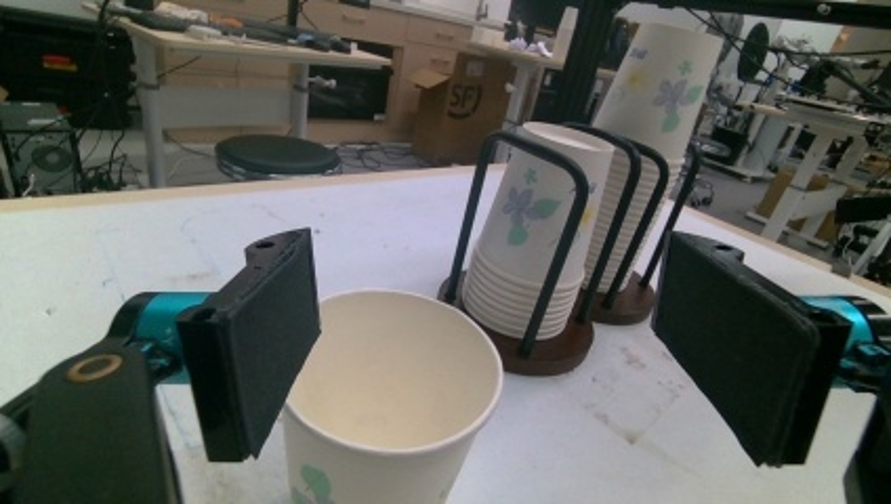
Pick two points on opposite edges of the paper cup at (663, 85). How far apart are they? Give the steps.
True size ≈ 5.5 cm
Edges: (621, 69), (701, 101)
Apparent size = √((701 − 621)² + (101 − 69)²) = 86 px
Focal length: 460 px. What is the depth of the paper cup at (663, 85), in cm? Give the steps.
Depth = focal length × true size / apparent size = 460 × 5.5 / 86 = 29.4 cm
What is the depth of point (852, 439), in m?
0.274
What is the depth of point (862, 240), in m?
2.854
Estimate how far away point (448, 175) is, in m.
0.583
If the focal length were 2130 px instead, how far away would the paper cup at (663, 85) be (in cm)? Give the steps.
Depth = focal length × true size / apparent size = 2130 × 5.5 / 86 = 136.2 cm
